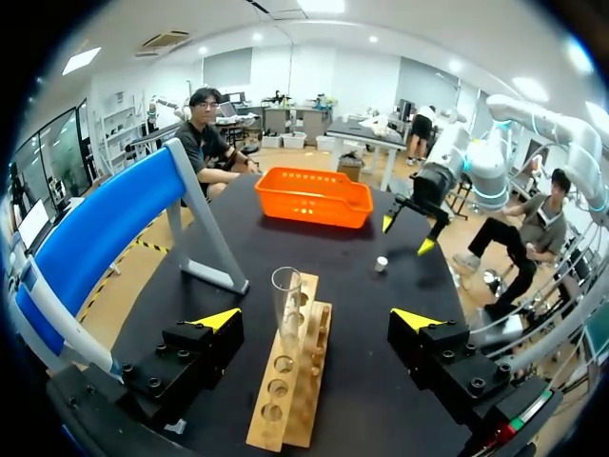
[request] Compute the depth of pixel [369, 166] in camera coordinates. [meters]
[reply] 3.052 meters
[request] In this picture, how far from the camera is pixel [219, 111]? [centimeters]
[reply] 186.8 centimeters
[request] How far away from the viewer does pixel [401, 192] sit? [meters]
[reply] 2.195 meters
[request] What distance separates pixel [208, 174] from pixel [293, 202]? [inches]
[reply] 34.9 inches
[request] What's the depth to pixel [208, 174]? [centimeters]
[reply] 106.8 centimeters
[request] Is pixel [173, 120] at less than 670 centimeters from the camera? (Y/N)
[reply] Y
